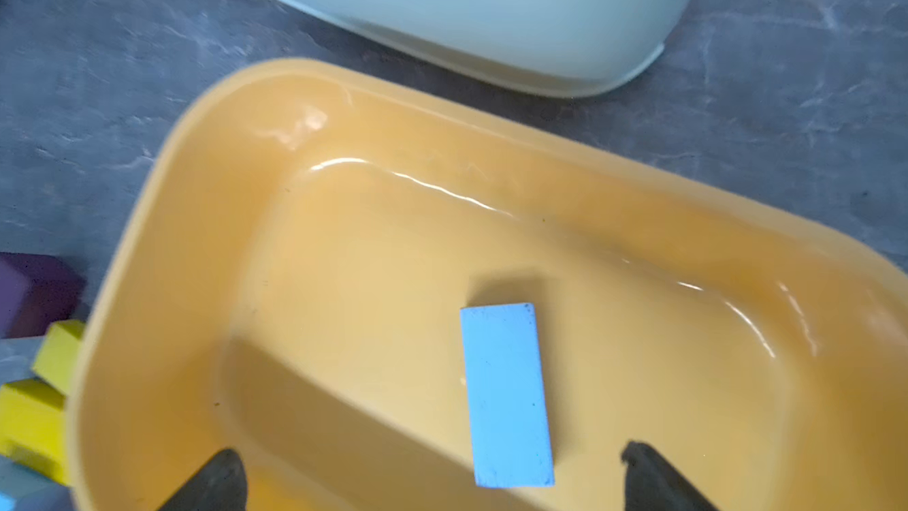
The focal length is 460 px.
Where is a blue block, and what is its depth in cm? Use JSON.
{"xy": [499, 330], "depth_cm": 17.3}
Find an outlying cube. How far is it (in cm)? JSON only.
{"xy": [27, 292], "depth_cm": 21.4}
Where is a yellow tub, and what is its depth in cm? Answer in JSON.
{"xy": [345, 207], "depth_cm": 20.9}
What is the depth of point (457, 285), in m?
0.193
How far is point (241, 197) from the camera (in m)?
0.196
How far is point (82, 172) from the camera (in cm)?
25.2
